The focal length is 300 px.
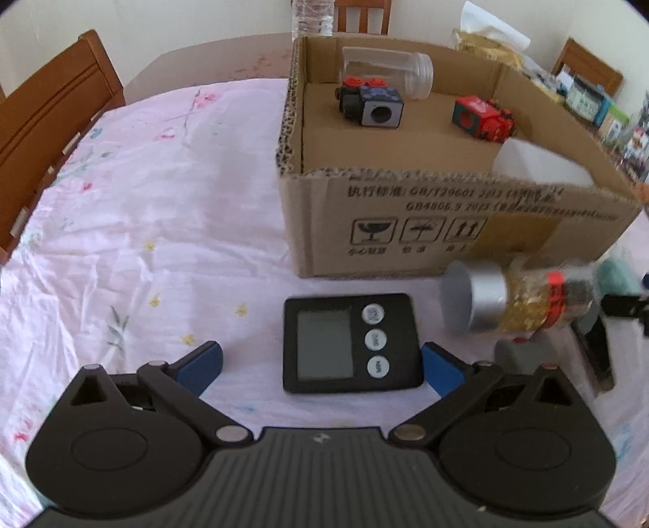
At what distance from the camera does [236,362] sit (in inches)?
5.65

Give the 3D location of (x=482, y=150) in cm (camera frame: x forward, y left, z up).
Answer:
(21.8, -13.9, 10.6)

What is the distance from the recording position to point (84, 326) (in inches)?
5.67

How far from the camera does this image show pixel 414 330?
0.145 meters

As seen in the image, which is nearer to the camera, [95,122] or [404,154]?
[404,154]

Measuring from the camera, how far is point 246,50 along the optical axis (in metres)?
0.395

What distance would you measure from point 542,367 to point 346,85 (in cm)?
24.4

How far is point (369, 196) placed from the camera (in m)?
0.114

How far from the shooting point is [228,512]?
36mm

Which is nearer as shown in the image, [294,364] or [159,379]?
[159,379]

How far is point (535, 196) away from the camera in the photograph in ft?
0.372

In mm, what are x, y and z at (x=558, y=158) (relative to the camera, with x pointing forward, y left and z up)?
(160, -175, 84)

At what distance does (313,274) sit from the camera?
162mm

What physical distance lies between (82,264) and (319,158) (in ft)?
0.620

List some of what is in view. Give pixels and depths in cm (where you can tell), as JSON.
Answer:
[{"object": "water bottle", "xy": [312, 16]}, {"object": "cardboard box", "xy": [466, 239], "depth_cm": 14.1}, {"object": "black digital timer", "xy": [350, 342], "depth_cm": 14.3}, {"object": "clear jar", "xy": [389, 75]}, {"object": "black toy block", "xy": [370, 103], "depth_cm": 20.9}]

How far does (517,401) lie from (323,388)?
0.088 m

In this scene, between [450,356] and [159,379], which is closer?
[159,379]

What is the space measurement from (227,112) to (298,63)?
0.358ft
